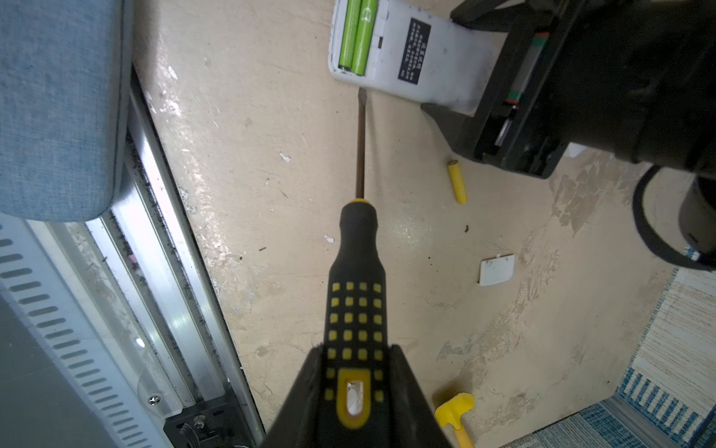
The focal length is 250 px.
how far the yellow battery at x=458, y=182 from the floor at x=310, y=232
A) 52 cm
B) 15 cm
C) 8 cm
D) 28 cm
B
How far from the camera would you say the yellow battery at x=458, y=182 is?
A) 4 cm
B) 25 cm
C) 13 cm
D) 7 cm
B
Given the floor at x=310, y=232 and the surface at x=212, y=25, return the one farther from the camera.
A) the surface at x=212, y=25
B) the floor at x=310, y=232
B
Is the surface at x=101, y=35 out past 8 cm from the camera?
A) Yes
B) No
A
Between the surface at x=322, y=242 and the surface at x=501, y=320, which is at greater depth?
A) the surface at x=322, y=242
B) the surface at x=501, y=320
B
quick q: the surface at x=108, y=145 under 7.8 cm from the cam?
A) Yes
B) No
B
